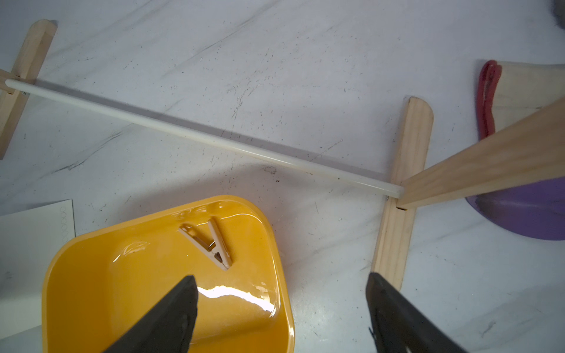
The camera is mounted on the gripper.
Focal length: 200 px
Measured at the fingertips, my distance to the yellow tray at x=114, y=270 is 0.274 meters.
The lateral move that lines the hand up with the white rod is 0.124 meters to the right.
To be level with the white rod, the gripper must still advance 0.124 meters.
